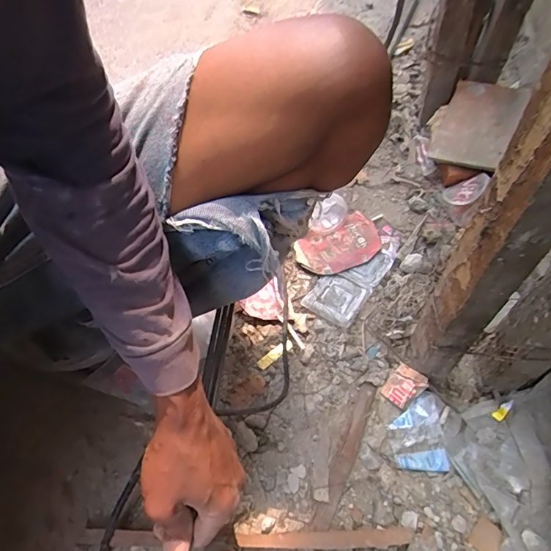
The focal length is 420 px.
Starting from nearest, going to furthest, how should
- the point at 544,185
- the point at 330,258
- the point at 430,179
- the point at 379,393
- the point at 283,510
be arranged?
the point at 544,185 < the point at 283,510 < the point at 379,393 < the point at 330,258 < the point at 430,179

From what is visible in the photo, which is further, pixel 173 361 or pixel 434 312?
pixel 434 312

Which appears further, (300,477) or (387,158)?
(387,158)

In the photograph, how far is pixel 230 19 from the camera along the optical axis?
110.2 cm

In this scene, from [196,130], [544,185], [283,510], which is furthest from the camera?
[283,510]

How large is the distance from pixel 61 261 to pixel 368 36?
0.925ft

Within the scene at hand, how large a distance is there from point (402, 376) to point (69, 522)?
1.416ft

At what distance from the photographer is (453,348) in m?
0.49

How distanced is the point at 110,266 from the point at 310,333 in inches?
14.42

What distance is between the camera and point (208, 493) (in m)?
0.35

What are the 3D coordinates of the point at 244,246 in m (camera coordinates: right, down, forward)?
(-0.025, -0.024, 0.342)

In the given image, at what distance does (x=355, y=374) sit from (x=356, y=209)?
11.42 inches

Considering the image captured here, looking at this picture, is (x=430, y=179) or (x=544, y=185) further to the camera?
(x=430, y=179)

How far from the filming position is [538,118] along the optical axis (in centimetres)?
28.1

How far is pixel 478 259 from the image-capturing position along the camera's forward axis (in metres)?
0.38

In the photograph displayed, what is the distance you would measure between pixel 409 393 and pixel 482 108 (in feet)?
1.66

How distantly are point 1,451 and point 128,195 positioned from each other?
14.04 inches

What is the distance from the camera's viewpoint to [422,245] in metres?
0.69

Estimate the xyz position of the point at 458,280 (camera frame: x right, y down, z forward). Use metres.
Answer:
(0.185, 0.006, 0.425)

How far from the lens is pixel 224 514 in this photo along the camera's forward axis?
0.36 metres

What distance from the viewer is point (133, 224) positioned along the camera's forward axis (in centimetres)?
31.1

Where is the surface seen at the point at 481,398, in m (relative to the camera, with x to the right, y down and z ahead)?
(0.276, 0.166, 0.566)

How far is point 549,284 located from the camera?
0.43 meters
